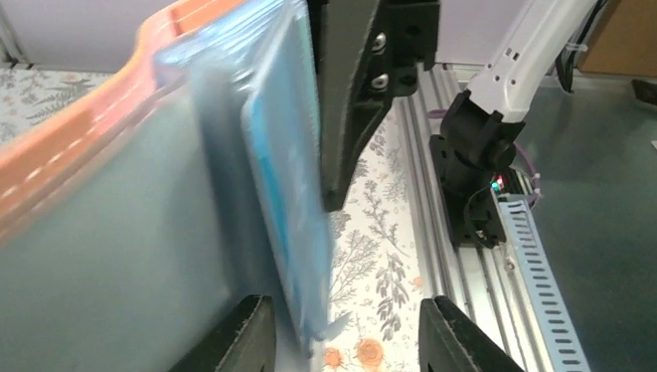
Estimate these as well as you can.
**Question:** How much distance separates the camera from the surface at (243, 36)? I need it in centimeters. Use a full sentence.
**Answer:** The camera is separated from the surface at (243, 36) by 9.2 cm.

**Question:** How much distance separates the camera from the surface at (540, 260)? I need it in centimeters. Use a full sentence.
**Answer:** The camera is separated from the surface at (540, 260) by 53.2 cm.

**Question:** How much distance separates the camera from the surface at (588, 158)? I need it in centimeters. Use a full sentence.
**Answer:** The camera is separated from the surface at (588, 158) by 65.7 cm.

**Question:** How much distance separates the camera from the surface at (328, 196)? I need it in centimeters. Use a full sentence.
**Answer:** The camera is separated from the surface at (328, 196) by 13.9 cm.

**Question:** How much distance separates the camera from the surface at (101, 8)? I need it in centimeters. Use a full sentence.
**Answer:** The camera is separated from the surface at (101, 8) by 72.7 cm.

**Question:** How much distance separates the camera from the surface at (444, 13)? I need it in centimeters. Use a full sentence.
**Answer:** The camera is separated from the surface at (444, 13) by 73.6 cm.

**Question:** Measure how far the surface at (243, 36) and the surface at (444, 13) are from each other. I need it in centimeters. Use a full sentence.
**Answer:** Between the surface at (243, 36) and the surface at (444, 13), the distance is 73.3 cm.

